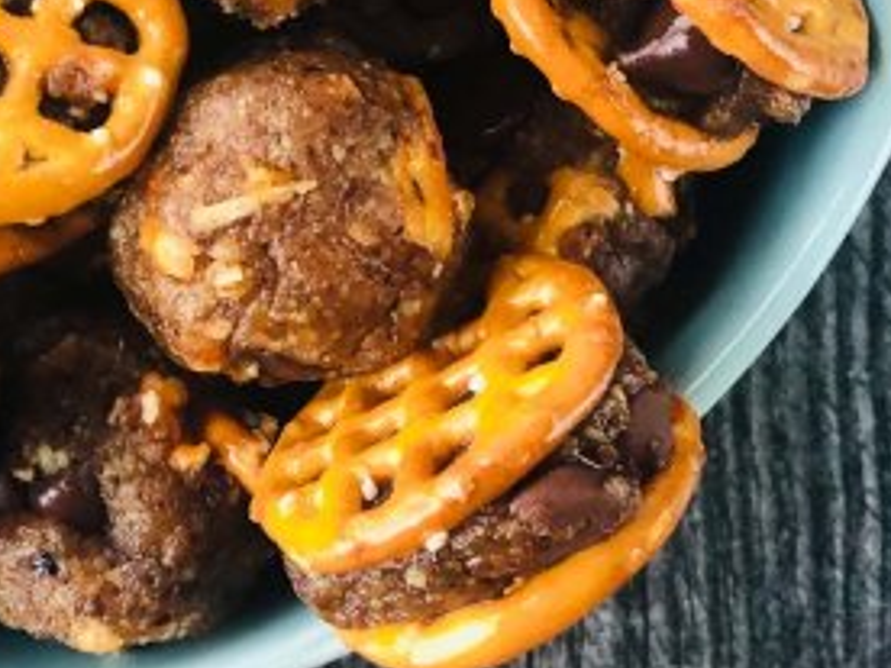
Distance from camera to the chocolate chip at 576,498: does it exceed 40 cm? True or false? false
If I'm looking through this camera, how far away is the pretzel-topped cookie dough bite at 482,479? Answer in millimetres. 262 mm
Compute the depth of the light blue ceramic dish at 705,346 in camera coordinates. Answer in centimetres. 28.4 cm
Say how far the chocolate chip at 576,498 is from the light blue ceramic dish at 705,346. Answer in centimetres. 2.8 cm
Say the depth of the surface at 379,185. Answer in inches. 10.6 in
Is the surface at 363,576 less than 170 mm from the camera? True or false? false
